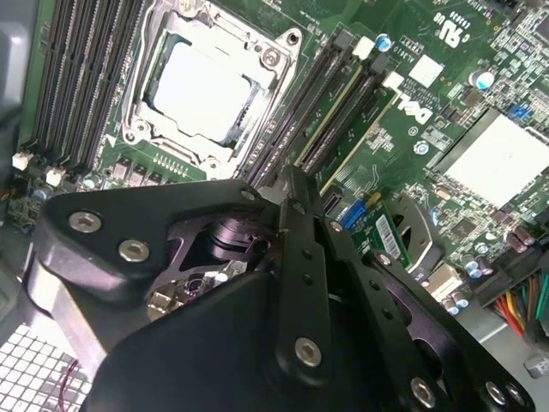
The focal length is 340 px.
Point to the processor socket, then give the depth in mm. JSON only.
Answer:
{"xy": [202, 81], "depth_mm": 176}

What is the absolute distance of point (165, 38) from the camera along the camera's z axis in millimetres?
168

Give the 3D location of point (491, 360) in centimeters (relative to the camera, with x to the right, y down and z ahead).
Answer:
(6.1, 4.4, 9.3)

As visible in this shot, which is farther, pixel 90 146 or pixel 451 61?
pixel 90 146

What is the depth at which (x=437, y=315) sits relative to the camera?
0.345ft

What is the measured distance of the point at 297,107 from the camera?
7.29 inches

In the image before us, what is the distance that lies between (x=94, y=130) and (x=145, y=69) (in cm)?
5.3

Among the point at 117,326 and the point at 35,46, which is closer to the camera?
the point at 117,326

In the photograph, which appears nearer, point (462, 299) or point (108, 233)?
point (108, 233)

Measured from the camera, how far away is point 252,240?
0.387 feet

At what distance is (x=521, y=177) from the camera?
0.613 ft

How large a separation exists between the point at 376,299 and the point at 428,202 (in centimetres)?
14.2

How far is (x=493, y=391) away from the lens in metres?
0.08

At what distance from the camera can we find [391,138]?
0.631 ft

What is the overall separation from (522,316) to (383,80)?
16.7 centimetres

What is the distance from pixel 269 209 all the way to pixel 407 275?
0.06 meters

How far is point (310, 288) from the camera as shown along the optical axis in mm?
83

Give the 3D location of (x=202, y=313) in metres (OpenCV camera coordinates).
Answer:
(-0.015, 0.023, 0.070)
